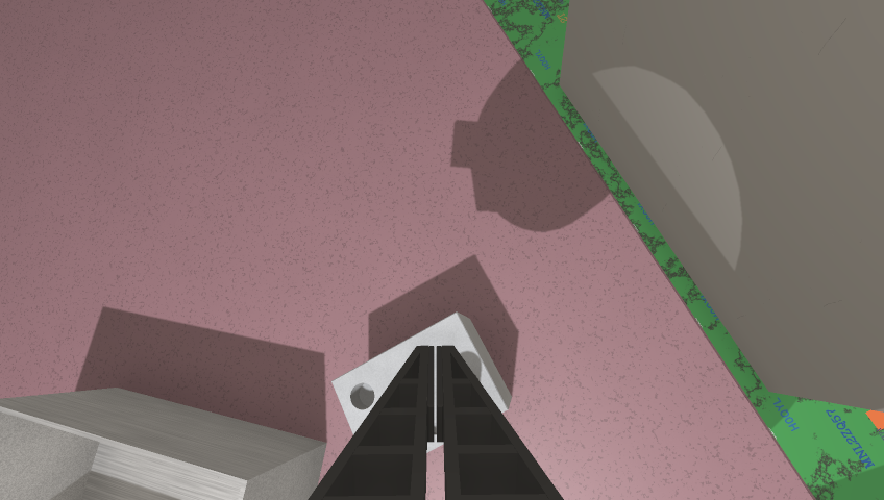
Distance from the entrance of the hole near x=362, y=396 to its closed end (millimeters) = 13
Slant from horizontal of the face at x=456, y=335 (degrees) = 0
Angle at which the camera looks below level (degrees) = 73
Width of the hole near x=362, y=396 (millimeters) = 14
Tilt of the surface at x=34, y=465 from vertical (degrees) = 0
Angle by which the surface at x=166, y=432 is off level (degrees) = 90
